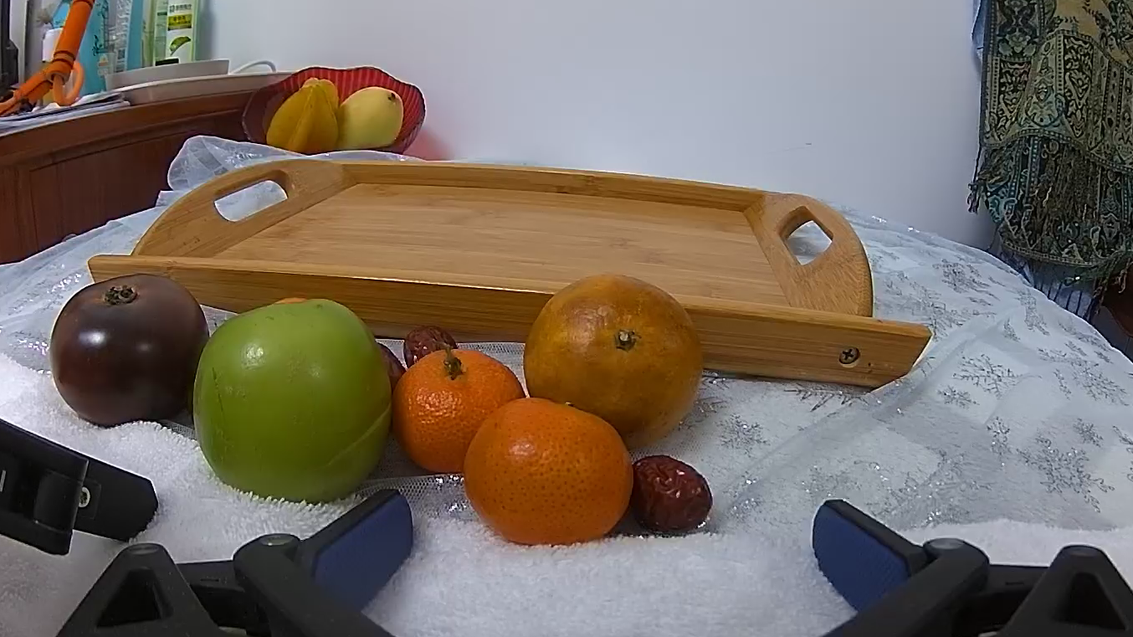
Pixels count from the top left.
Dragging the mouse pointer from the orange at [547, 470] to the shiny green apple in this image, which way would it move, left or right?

Left

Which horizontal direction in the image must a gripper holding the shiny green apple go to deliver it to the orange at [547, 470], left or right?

Right

